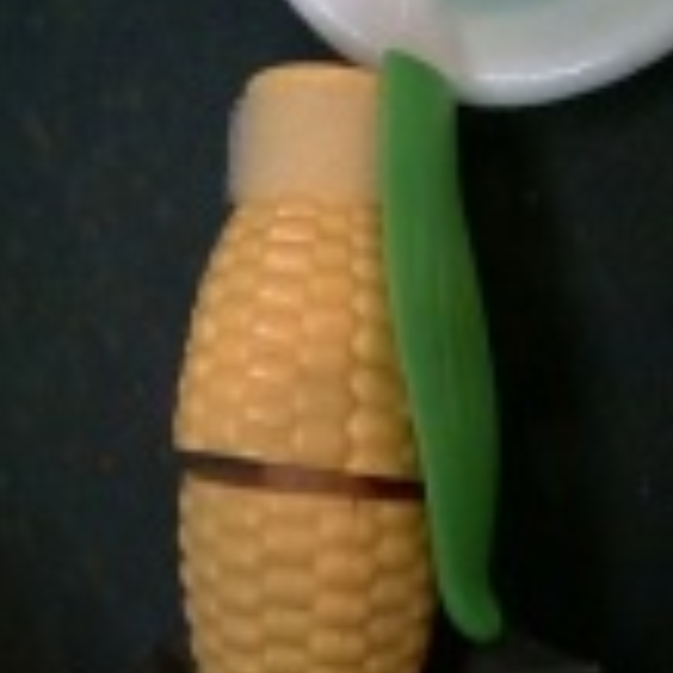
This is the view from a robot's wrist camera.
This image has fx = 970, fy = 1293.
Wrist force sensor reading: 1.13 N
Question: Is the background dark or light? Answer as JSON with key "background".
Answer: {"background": "dark"}

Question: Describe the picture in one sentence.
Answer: A yellow toy corn cob with a gap across its middle and a green leaf at its side lies against a dark background, with the rim of a white, rounded object above it.

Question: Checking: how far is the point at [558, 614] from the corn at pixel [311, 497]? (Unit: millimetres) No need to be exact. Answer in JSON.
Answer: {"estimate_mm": 45}

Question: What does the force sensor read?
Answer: 1.13 N

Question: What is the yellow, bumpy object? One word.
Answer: Corn

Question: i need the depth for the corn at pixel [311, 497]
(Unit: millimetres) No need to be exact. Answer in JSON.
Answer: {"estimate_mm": 128}

